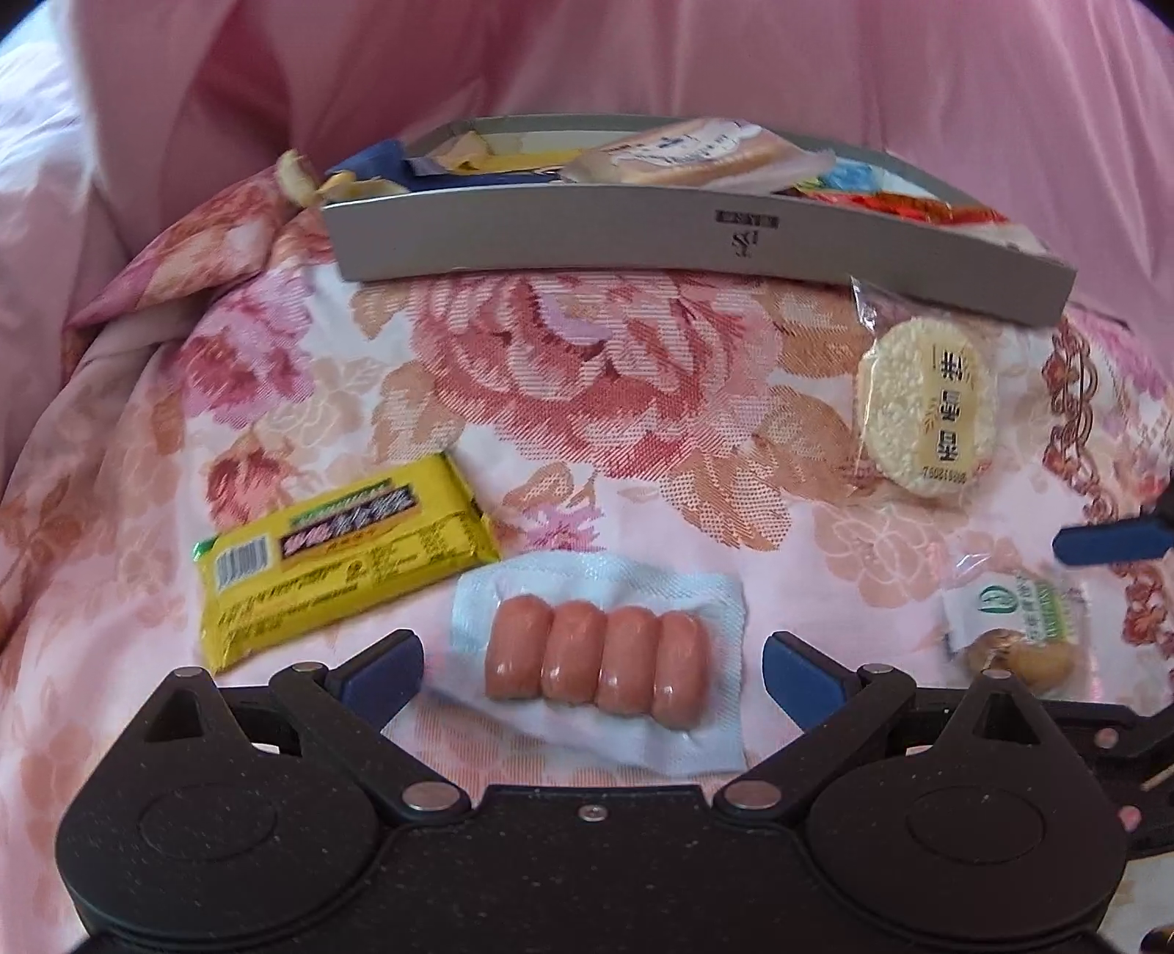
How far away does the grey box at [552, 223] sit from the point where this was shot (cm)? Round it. Depth: 19 cm.
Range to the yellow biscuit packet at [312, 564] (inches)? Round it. About 6 in.
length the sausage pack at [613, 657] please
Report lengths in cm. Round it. It measures roughly 9 cm.
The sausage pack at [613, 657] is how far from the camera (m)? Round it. Estimated at 0.14 m.
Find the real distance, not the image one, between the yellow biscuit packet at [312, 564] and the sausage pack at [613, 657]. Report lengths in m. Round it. About 0.10 m.
